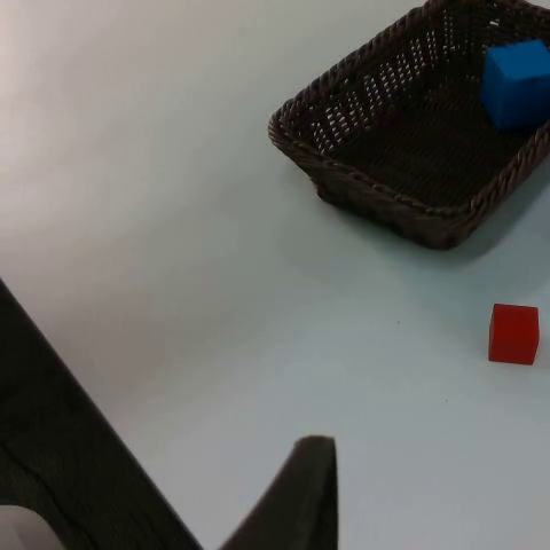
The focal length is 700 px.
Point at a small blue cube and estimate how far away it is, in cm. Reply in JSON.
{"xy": [523, 75], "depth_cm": 57.8}
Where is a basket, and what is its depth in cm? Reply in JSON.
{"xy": [393, 136], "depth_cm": 61.6}
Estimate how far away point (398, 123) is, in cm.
63.0
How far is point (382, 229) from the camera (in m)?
0.558
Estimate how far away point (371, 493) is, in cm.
41.1
